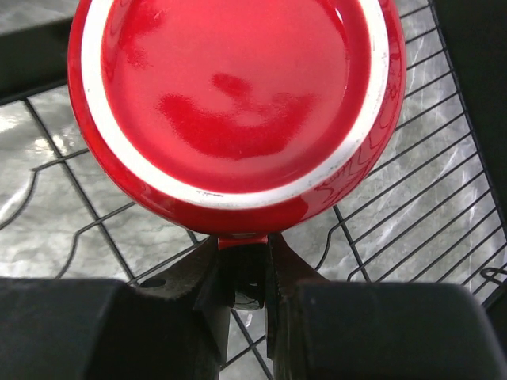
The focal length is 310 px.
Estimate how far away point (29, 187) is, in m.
0.160
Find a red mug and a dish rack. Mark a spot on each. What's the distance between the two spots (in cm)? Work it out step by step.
Red mug: pixel (236, 116), depth ~ 7.9 cm
Dish rack: pixel (423, 221), depth ~ 23.7 cm
Gap in the image plane ~ 13.9 cm
Depth gap = 23.7 - 7.9 = 15.8 cm
Straight-line distance = sqrt(gap in the image plane**2 + depth gap**2) = sqrt(13.9**2 + 15.8**2) = 21.0 cm
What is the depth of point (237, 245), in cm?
10.0
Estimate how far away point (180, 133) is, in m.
0.075
